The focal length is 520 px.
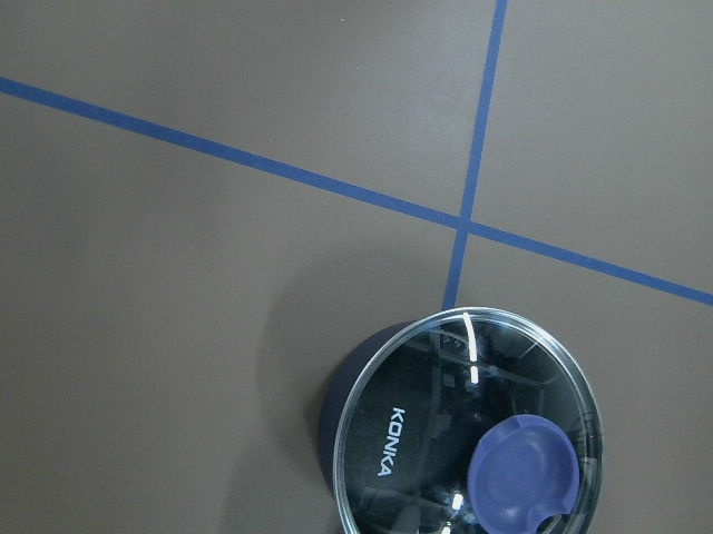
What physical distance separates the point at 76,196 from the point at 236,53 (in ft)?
0.472

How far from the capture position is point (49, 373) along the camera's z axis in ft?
1.017

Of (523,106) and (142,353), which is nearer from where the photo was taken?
(142,353)

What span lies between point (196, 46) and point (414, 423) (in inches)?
11.24

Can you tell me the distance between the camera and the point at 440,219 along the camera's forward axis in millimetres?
381

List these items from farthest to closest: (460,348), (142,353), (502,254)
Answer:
(502,254) > (142,353) > (460,348)

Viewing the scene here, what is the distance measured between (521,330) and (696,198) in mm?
253

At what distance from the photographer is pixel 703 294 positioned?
42.8 cm

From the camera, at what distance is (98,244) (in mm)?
325

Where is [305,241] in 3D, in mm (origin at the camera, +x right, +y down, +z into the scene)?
(-35, -19, 356)

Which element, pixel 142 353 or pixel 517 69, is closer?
pixel 142 353

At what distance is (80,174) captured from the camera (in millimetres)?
327

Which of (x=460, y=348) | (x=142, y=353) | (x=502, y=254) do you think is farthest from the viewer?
(x=502, y=254)

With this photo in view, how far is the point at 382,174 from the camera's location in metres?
0.375

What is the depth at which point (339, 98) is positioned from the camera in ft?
1.225

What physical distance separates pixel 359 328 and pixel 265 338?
64 millimetres

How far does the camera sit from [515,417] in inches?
11.13

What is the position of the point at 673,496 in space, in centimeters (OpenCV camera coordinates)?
(24.7, 17.7, 40.0)

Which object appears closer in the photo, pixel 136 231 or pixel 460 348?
pixel 460 348

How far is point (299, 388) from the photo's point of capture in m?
0.343

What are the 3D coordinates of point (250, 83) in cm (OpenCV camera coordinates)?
(-7.4, -12.9, 35.9)

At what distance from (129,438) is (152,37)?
0.262 m

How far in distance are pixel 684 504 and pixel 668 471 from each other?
0.029m
